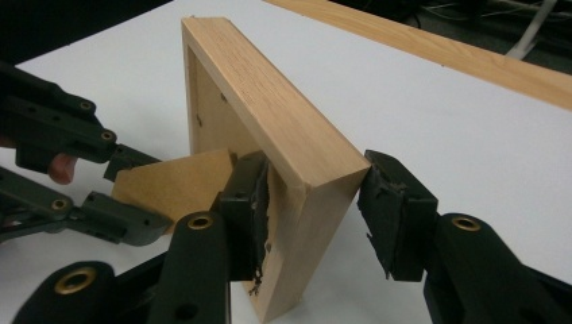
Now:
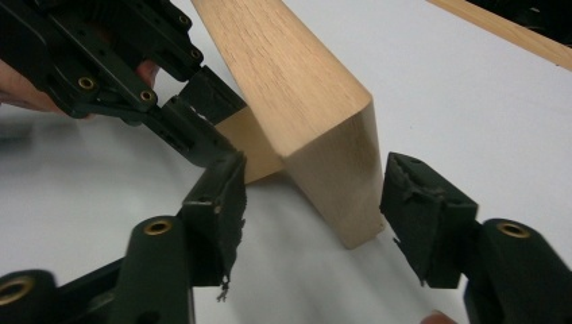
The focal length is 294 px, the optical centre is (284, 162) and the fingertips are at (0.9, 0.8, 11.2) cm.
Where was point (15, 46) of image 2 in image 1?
out of view
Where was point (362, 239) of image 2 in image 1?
[278, 312]
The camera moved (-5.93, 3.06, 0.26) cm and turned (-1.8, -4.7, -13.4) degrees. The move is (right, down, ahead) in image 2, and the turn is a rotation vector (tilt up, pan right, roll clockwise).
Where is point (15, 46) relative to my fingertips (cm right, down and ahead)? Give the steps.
Same point in image 1: out of view, so can't triangulate
Depth ≈ 11.1 cm
Right of the camera = (x - centre x) × depth / focal length = (15 - 284) × 11.1 / 294 = -10.2 cm
Down from the camera = (y - centre y) × depth / focal length = (46 - 162) × 11.1 / 294 = -4.4 cm
From the fingertips = (right, down, depth) - fingertips = (-10.2, -4.4, 11.1) - (0.9, 0.8, 11.2) = (-11.1, -5.2, -0.1) cm
Would the fingertips close on that exact spot? no
